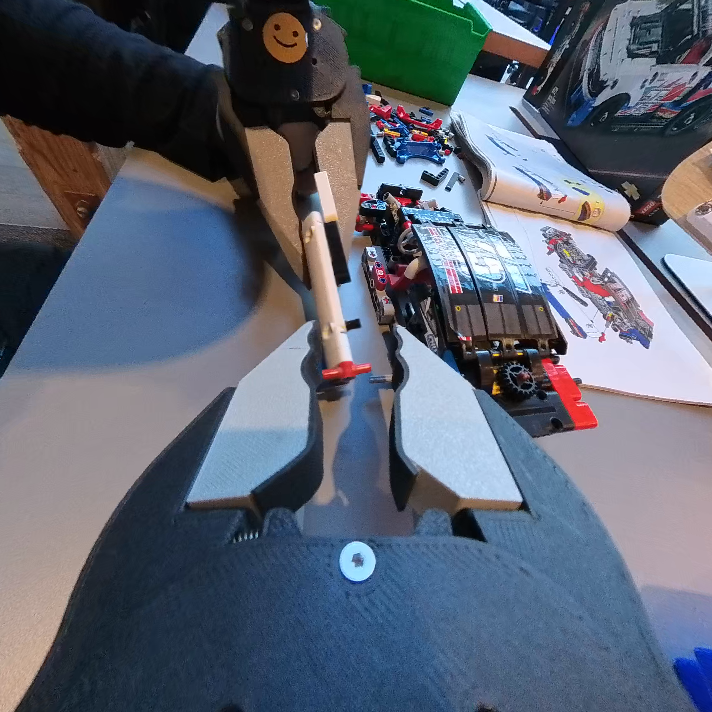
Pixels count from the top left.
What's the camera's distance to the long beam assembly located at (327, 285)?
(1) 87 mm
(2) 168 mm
2

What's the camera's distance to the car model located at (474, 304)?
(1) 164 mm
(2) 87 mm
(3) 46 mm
1

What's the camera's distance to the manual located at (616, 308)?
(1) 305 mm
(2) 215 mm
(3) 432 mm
1

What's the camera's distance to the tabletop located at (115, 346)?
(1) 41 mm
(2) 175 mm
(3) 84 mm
2

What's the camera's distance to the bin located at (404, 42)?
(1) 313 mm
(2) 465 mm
2

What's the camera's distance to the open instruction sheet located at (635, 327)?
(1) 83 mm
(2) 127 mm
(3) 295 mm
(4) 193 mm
3

